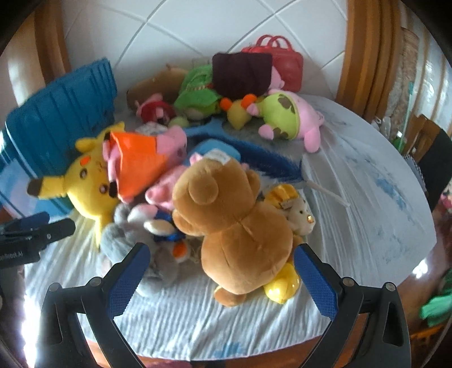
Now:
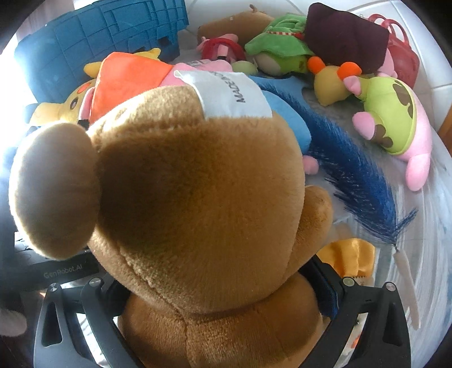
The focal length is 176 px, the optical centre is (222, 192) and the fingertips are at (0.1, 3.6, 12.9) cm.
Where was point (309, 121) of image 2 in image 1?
[236, 146]
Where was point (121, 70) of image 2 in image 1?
[131, 145]
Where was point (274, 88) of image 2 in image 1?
[208, 133]
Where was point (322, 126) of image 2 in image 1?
[243, 146]
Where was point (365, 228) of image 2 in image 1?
[283, 181]
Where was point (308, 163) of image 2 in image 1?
[243, 166]
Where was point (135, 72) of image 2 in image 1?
[138, 145]
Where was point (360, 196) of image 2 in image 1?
[274, 169]
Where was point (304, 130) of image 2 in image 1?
[235, 152]
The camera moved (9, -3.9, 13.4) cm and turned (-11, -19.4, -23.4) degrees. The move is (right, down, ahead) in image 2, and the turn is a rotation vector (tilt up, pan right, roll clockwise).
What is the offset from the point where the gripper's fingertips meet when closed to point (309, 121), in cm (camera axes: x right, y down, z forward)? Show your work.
In image 1: (236, 146)
Lens distortion: too large to triangulate
Depth by eye ≈ 15.6 cm
Right of the camera ≈ 9.1 cm
Down from the camera ≈ -7.4 cm
Offset = (right, down, depth) - fingertips = (9.1, -7.4, 15.6) - (0.1, 3.6, 12.9) = (9.0, -11.0, 2.7) cm
Between the fingers? no
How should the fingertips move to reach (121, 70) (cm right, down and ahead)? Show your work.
In image 1: (131, 145)
Lens distortion: too large to triangulate
Depth by eye ≈ 11.9 cm
Right of the camera ≈ -10.0 cm
Down from the camera ≈ -12.0 cm
Offset = (right, down, depth) - fingertips = (-10.0, -12.0, 11.9) - (0.1, 3.6, 12.9) = (-10.1, -15.6, -1.0) cm
Between the fingers? no
